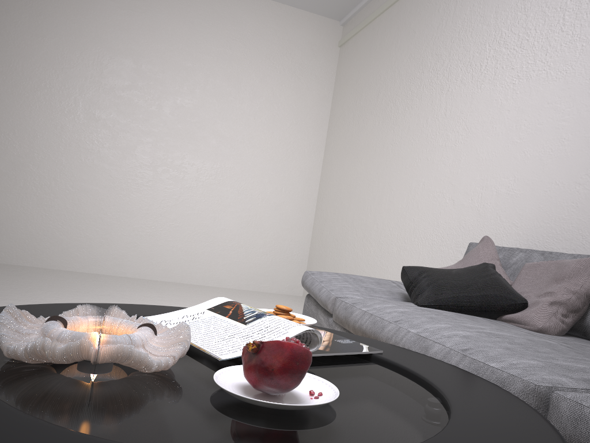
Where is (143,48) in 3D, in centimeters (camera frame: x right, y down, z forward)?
(-176, -178, 522)

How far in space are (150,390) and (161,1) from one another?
5454 mm

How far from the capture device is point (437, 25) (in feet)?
12.8

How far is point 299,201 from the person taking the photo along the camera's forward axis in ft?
19.1

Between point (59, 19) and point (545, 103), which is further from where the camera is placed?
point (59, 19)

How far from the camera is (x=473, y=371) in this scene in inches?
46.9

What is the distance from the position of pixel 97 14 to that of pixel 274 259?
3.08 meters

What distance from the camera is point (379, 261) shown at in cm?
420

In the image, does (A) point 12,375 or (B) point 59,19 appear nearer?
(A) point 12,375

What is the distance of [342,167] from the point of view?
5299mm

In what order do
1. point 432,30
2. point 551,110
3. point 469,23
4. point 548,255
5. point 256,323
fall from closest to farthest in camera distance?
point 256,323 < point 548,255 < point 551,110 < point 469,23 < point 432,30

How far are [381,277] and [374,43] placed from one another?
2370 millimetres

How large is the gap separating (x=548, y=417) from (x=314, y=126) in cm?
511

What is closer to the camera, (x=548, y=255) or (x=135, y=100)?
(x=548, y=255)

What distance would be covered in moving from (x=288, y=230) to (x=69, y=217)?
88.7 inches

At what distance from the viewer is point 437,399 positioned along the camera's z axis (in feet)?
2.52

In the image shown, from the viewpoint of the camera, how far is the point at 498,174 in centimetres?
299

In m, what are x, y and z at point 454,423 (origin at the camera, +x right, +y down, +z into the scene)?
(0.17, 0.25, 0.64)

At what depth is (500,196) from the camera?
2942 mm

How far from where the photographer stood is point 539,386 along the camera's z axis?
1030mm

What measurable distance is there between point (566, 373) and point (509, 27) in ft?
8.38

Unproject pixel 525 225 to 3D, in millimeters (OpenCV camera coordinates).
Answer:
(1119, 17, 2722)

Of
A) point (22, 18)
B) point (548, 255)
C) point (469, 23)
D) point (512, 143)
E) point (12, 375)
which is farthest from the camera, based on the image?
point (22, 18)
